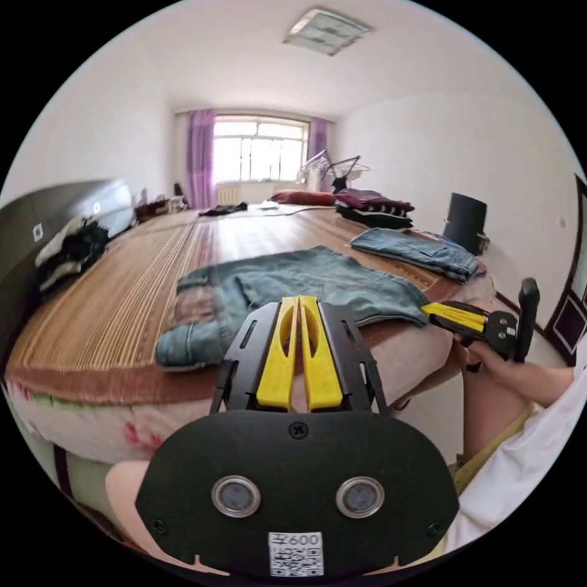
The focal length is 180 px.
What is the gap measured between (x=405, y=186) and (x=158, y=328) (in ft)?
11.583

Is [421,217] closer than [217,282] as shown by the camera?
No

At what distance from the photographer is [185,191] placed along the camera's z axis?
3.304 meters

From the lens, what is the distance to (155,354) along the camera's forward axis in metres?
0.197

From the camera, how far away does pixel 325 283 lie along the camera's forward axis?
1.421ft

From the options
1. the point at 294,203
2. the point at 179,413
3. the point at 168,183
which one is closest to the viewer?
the point at 179,413

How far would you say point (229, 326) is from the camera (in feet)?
0.812

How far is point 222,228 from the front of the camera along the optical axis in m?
0.929

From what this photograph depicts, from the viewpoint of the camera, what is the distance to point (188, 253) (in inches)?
24.43

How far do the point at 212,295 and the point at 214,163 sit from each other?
4.550 m

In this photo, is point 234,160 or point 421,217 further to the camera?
point 234,160

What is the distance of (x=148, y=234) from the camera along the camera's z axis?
91.0 centimetres

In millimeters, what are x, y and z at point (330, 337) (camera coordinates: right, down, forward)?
(19, 23, 88)

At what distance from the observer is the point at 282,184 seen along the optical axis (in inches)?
164.23

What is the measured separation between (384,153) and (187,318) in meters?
3.949

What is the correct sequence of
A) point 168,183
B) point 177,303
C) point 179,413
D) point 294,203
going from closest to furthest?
point 179,413, point 177,303, point 294,203, point 168,183

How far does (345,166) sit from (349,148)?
83.5cm

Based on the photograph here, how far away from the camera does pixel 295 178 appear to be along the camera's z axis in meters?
4.145

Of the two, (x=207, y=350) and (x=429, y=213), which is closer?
(x=207, y=350)

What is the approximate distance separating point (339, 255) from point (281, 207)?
3.975 feet

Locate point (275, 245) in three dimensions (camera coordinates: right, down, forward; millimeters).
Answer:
(-75, -195, 698)

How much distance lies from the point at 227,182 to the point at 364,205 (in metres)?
4.185

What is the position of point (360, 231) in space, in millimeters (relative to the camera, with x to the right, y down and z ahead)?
(364, -341, 893)
